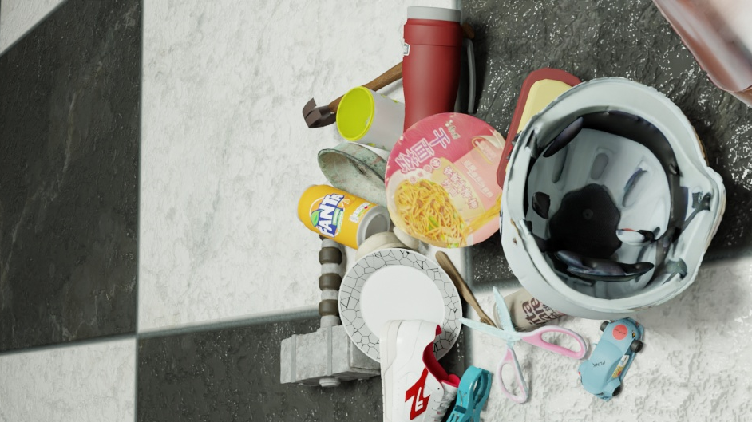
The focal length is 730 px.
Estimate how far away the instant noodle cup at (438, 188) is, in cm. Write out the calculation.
Edge pixels: (445, 113), (445, 247)
Real span across the line of sight: about 18.5 cm
Apparent span = 247 - 113 = 134 px
Depth = focal length * real span / apparent span = 730 * 18.5 / 134 = 100.8 cm
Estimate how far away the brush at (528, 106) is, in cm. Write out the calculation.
Edge pixels: (576, 76), (497, 183)
Real span across the line of sight: about 17.2 cm
Apparent span = sqrt((576 - 497)^2 + (183 - 76)^2) = 133 px
Depth = focal length * real span / apparent span = 730 * 17.2 / 133 = 94.4 cm
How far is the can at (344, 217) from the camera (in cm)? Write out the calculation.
Edge pixels: (300, 197), (387, 231)
Real span across the line of sight: about 14.8 cm
Apparent span = sqrt((387 - 300)^2 + (231 - 197)^2) = 93 px
Depth = focal length * real span / apparent span = 730 * 14.8 / 93 = 116.2 cm
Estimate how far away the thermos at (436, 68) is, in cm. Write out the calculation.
Edge pixels: (412, 6), (406, 130)
Real span across the line of sight: about 17.9 cm
Apparent span = sqrt((412 - 406)^2 + (130 - 6)^2) = 124 px
Depth = focal length * real span / apparent span = 730 * 17.9 / 124 = 105.4 cm
